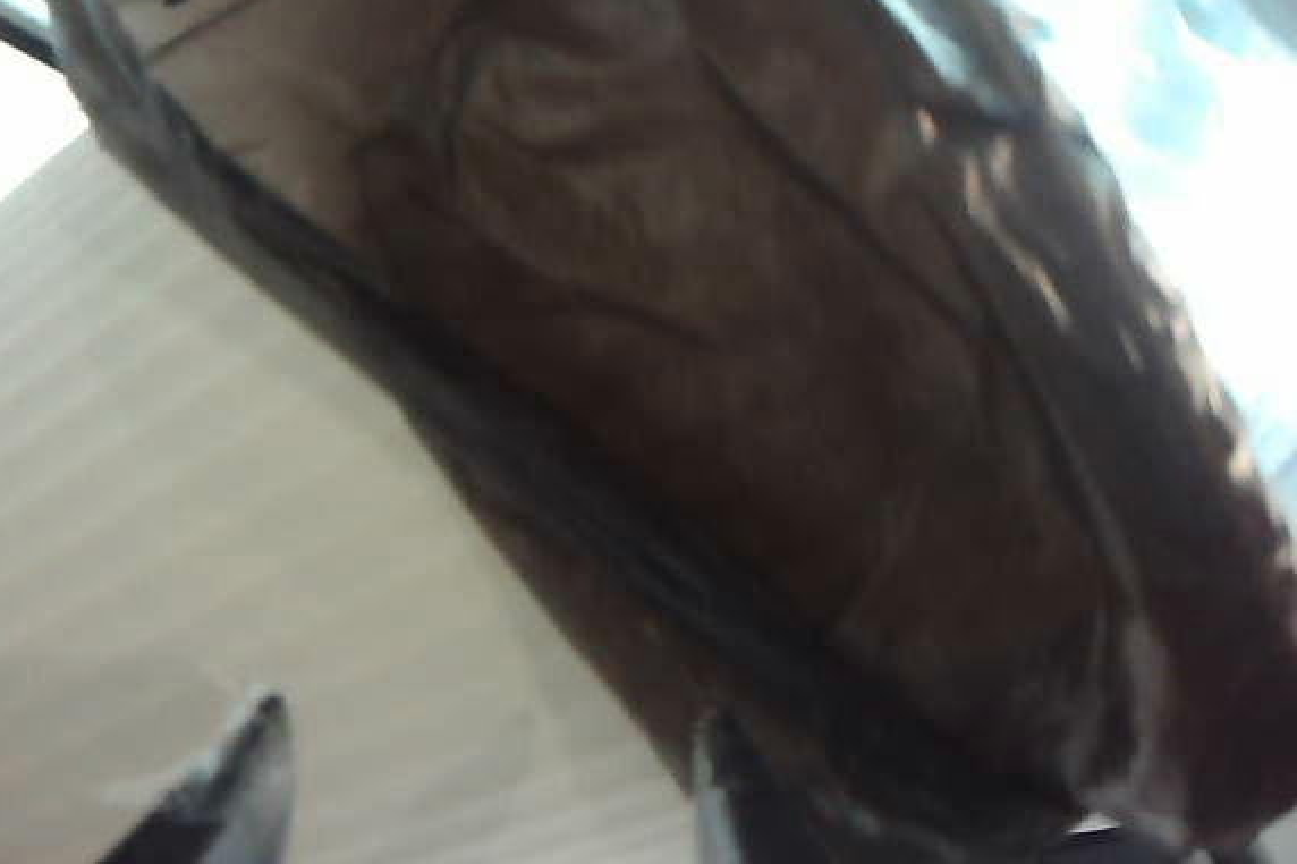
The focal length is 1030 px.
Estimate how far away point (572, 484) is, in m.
0.126
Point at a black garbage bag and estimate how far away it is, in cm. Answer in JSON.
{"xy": [608, 98], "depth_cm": 11.8}
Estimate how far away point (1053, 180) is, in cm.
10.2
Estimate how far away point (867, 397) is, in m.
0.116
